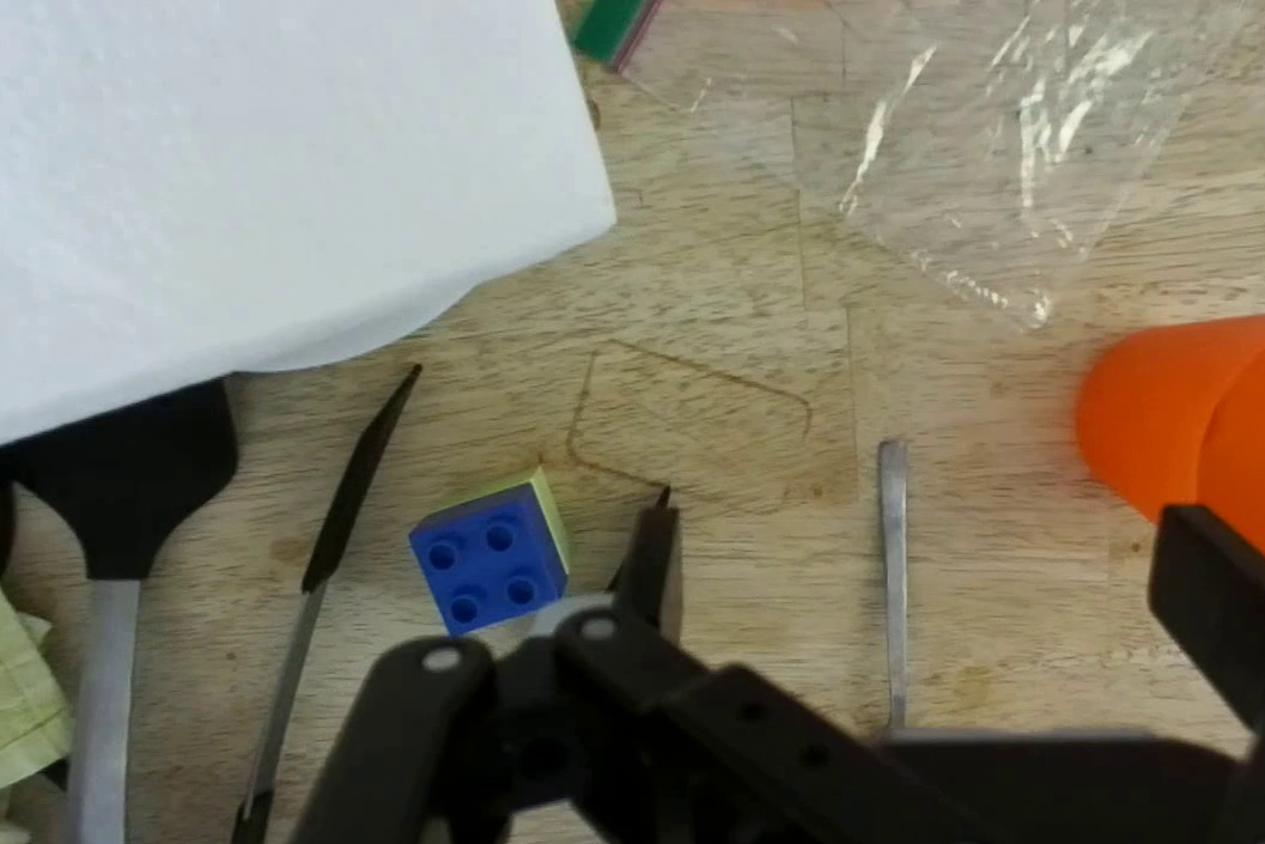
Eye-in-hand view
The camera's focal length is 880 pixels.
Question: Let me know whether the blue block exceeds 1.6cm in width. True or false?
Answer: True.

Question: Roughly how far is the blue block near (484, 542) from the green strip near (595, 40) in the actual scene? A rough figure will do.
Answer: 15cm.

